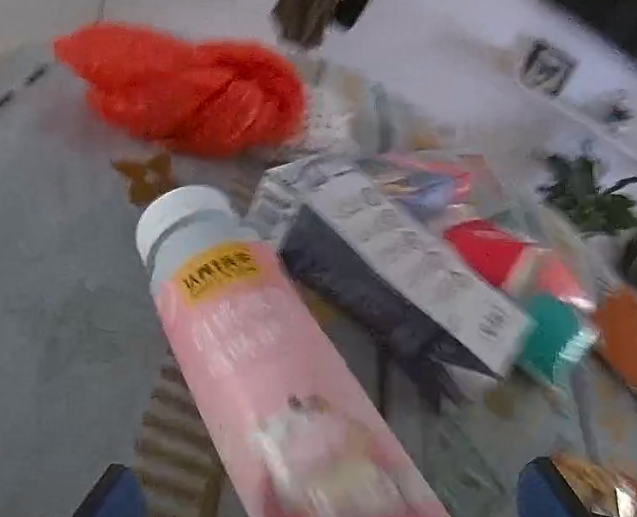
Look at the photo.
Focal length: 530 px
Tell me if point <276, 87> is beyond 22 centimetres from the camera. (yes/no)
Yes
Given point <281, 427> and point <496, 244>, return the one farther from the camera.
Point <496, 244>
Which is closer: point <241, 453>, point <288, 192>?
Point <241, 453>
